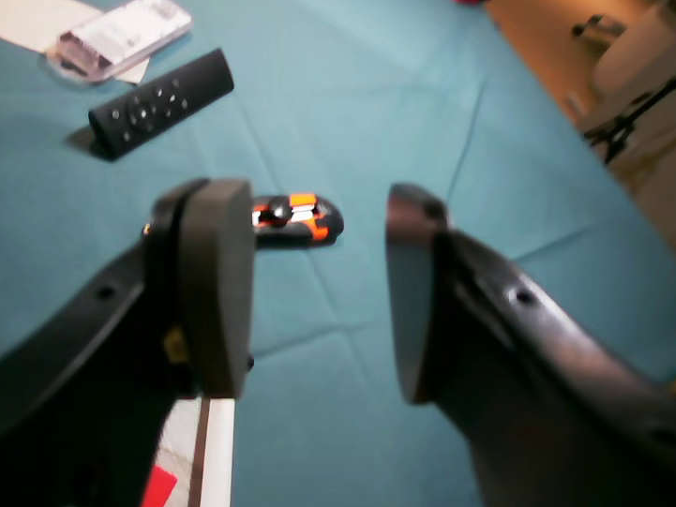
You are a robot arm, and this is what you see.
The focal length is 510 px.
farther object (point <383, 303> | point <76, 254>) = point <383, 303>
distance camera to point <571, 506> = 6.4 cm
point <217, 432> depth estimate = 31.4 cm
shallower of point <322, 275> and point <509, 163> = point <322, 275>
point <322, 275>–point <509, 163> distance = 34.9 cm
